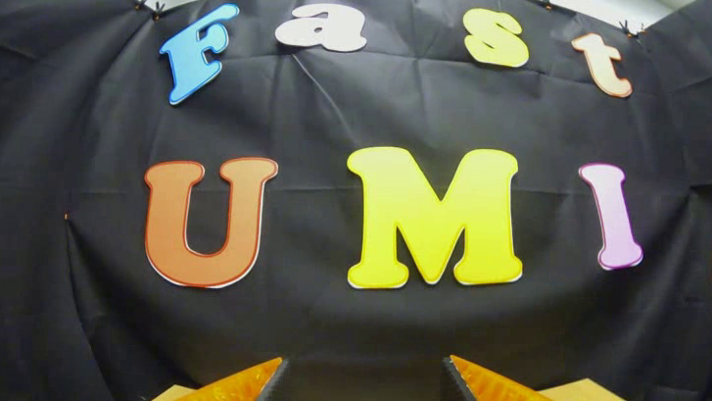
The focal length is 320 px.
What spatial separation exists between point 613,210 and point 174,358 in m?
1.106

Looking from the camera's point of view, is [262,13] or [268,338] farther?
[262,13]

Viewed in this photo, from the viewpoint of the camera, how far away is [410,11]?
64.9 centimetres

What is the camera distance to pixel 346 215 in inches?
22.36

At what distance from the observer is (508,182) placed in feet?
1.841

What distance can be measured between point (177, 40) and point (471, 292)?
99.3 cm

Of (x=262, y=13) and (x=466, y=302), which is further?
(x=262, y=13)

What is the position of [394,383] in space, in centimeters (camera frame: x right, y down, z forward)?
(7.4, 42.1, 53.3)

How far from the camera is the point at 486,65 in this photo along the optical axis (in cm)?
61.6

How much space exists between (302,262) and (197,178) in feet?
0.971

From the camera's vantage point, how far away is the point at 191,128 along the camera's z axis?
610 mm

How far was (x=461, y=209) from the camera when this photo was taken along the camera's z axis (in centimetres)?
55.9

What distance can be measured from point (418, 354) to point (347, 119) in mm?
540

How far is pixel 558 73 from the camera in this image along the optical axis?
610 millimetres

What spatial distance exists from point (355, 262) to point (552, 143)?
0.510 metres

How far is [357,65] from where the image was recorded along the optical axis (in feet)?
2.009

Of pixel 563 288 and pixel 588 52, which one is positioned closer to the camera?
pixel 563 288

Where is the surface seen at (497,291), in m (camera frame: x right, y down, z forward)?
(0.273, 0.196, 0.538)

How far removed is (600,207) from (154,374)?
1.191m

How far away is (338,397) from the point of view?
53.9 centimetres

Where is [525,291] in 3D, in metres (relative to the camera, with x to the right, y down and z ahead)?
(0.338, 0.200, 0.535)
